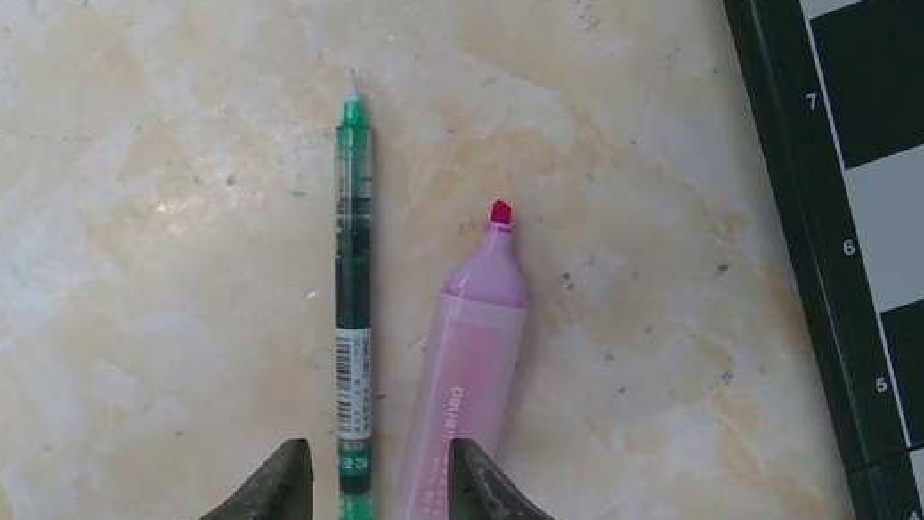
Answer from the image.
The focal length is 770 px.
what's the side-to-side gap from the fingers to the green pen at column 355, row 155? Roughly 0.8 centimeters left for the green pen.
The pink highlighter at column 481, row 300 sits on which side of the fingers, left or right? Right, judging by the image.
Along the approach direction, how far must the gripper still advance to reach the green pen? About 8.3 centimeters, forward only.
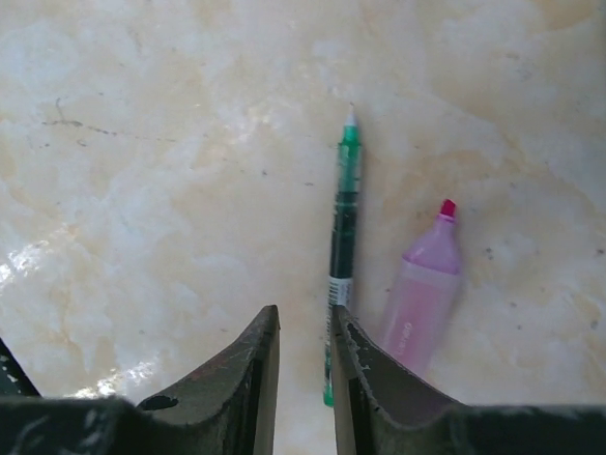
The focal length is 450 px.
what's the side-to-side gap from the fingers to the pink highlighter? Roughly 4.5 centimeters right for the pink highlighter.
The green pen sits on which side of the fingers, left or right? Right, judging by the image.
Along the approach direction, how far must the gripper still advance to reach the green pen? About 5.5 centimeters, forward only.
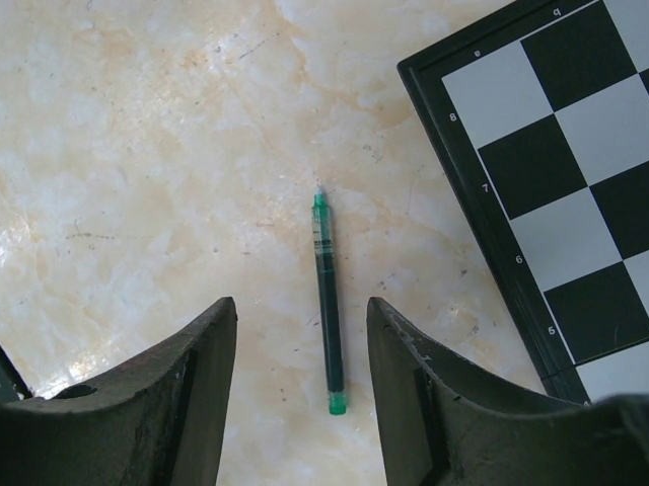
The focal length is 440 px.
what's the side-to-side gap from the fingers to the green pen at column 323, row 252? Roughly 0.9 centimeters right for the green pen.
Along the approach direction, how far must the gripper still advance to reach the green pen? About 6.3 centimeters, forward only.
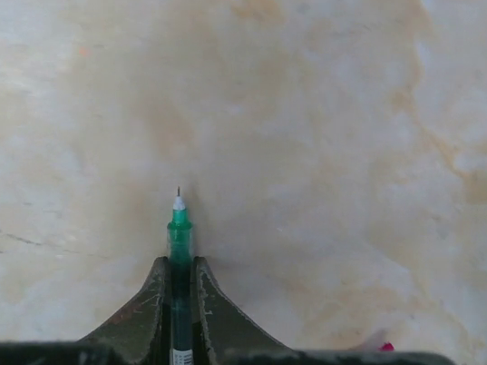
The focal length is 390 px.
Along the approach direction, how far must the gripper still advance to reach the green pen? About 0.6 centimeters, forward only.
